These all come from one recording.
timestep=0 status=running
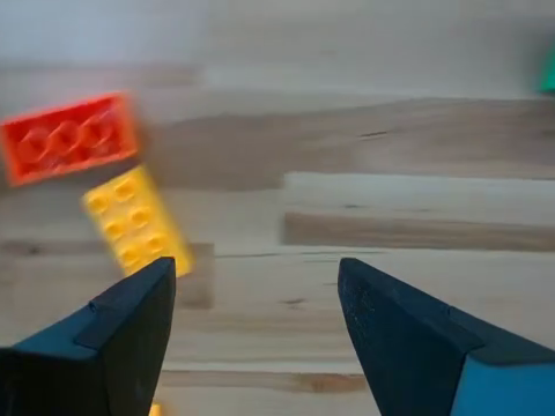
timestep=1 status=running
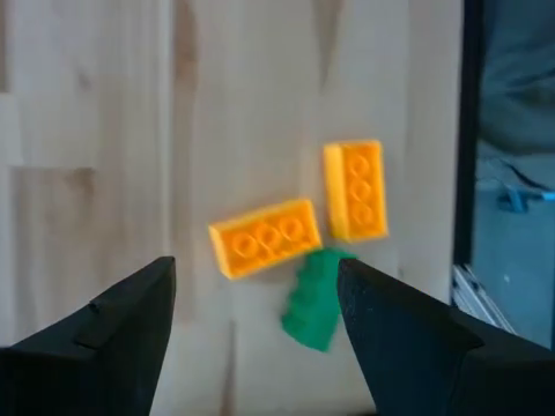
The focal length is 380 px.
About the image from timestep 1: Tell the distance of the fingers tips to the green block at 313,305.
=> ~14.3 cm
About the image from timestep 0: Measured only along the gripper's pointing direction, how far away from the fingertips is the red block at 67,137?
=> ~9.5 cm
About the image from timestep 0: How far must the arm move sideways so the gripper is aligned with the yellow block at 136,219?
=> Left 6.0 cm
